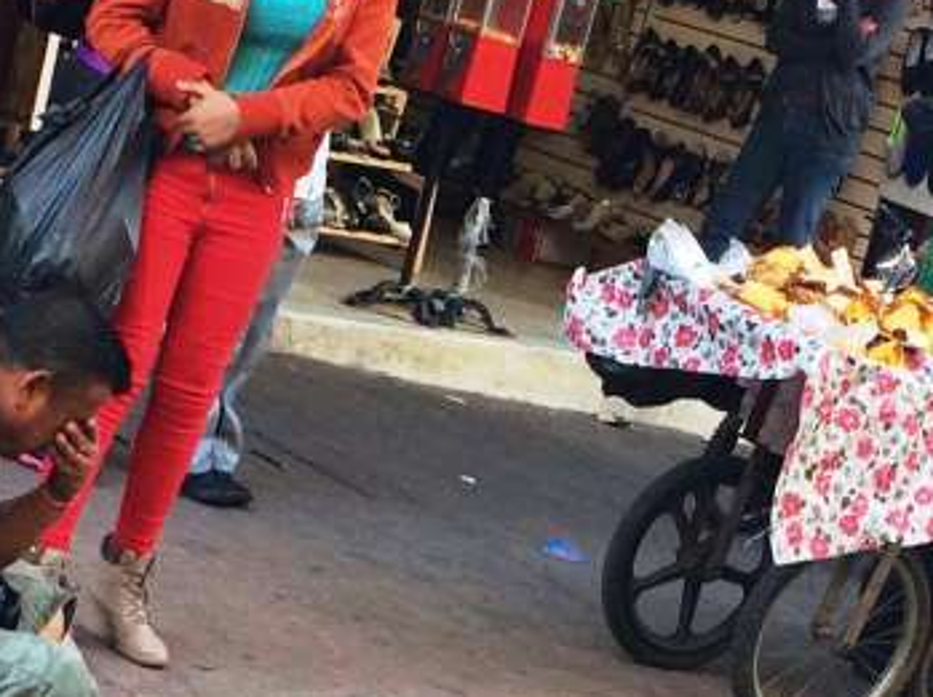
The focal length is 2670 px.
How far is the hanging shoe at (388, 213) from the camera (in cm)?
1176.2
